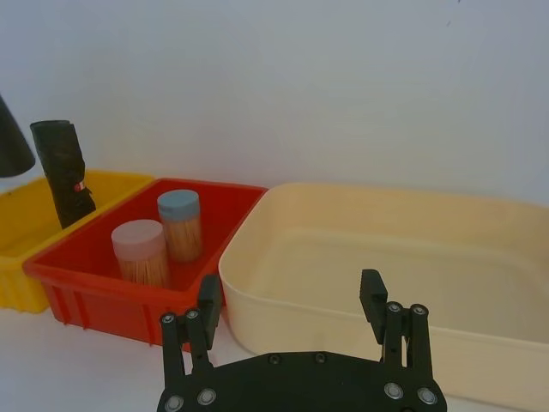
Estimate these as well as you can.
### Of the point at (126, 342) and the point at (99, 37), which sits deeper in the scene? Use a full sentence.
Between the point at (99, 37) and the point at (126, 342), the one that lies farther from the camera is the point at (99, 37).

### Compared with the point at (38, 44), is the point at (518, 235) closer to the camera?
yes

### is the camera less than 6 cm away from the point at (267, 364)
no

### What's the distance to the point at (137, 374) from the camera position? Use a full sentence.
From the lens, the point at (137, 374) is about 28.9 cm away.

